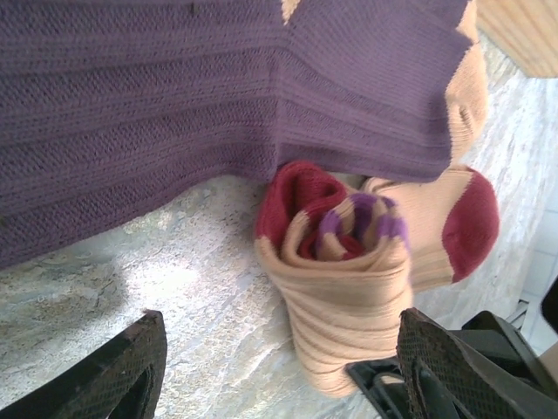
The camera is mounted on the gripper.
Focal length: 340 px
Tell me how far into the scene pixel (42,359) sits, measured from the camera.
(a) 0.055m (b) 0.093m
b
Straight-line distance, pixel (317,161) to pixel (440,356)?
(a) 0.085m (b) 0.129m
a
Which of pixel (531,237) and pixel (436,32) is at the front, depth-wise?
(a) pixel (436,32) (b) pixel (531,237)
a
